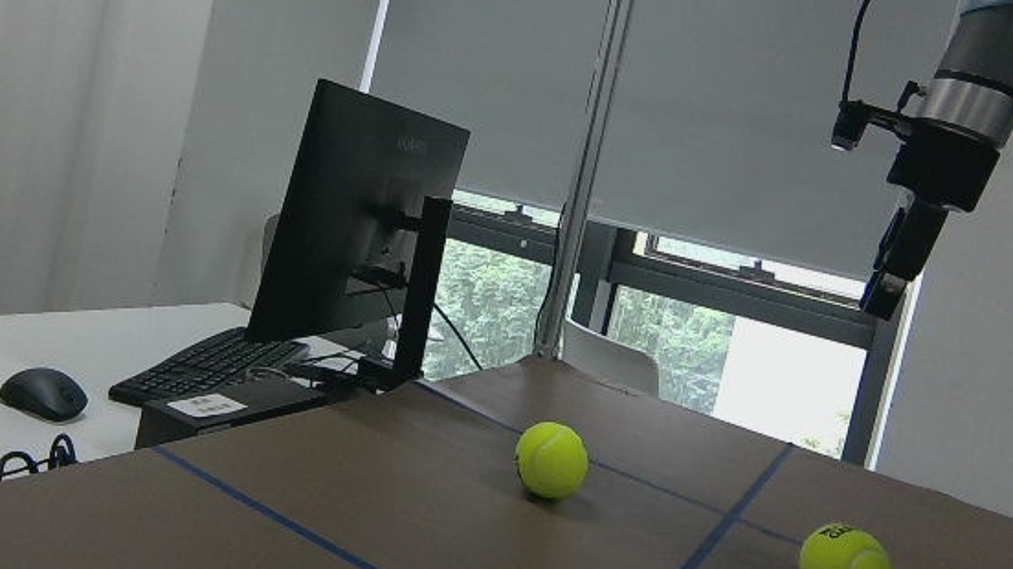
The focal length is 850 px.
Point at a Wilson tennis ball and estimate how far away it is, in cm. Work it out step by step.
Position in the image: (551, 452)
Opposite edges: (552, 423), (552, 498)
Size in pixels = 498 - 423 = 75 px
Real size: about 6.6 cm
Distance from the camera = focal length * real size / size in pixels = 850 * 6.6 / 75 = 74.8 cm
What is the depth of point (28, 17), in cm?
227.0
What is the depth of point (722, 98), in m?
2.371
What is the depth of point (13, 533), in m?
0.538
